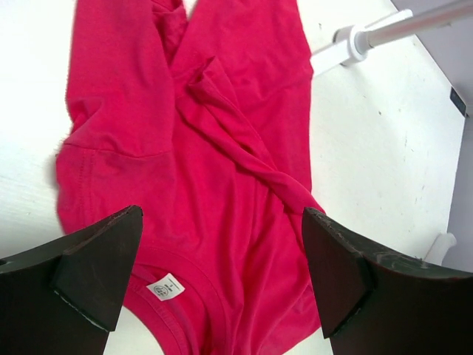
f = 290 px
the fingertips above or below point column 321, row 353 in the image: Above
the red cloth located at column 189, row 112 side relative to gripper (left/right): Left
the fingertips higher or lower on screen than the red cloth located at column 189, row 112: Lower
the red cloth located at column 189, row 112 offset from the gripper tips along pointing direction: 7 in
